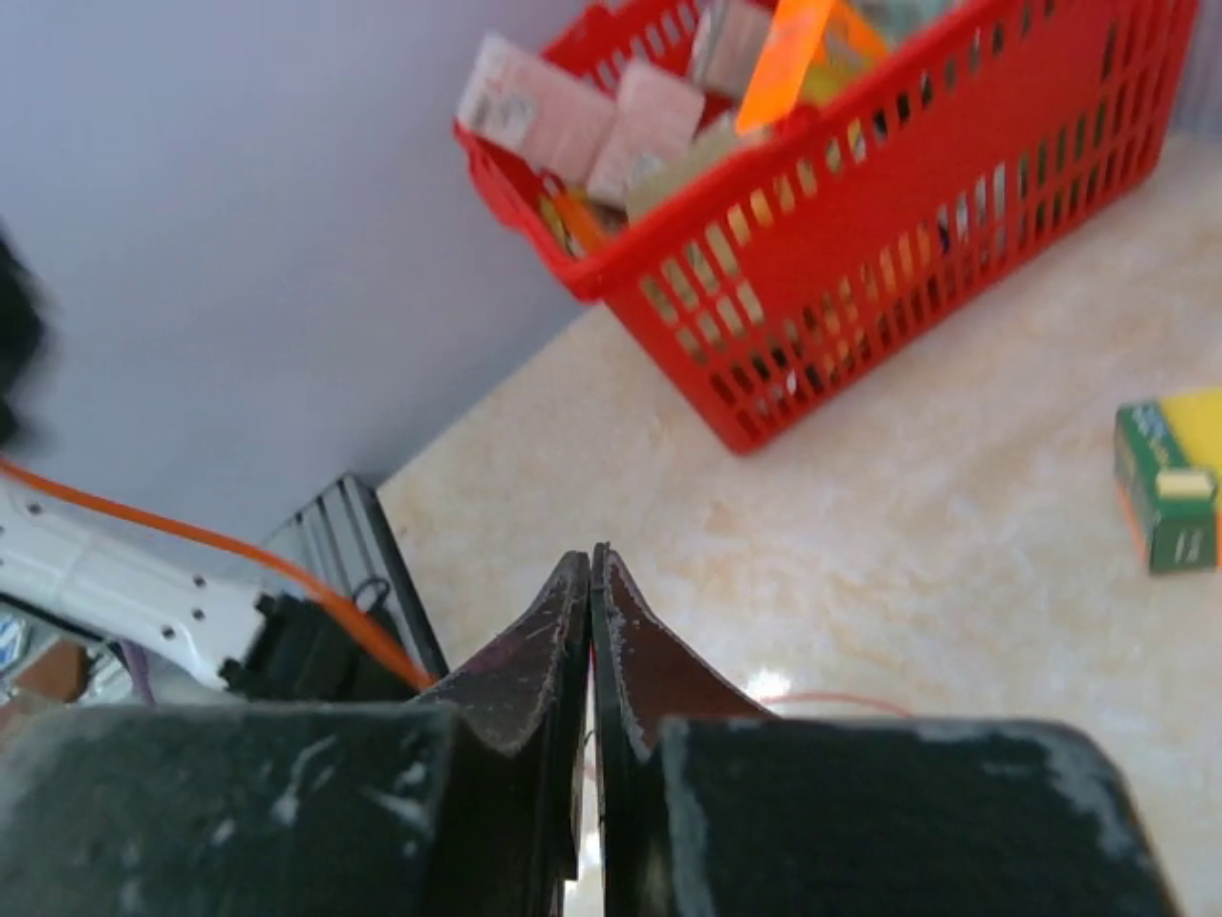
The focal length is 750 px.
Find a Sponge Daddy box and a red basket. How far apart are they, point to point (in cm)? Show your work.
Sponge Daddy box: at (1169, 440), depth ~ 37.6 cm
Red basket: at (774, 281), depth ~ 46.3 cm
Gap across the image ~ 20.9 cm
Depth gap = 46.3 - 37.6 = 8.7 cm
Total distance = sqrt(gap across the image**2 + depth gap**2) = sqrt(20.9**2 + 8.7**2) = 22.6 cm
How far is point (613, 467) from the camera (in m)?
0.65
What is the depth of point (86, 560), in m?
0.45
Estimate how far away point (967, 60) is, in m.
0.41
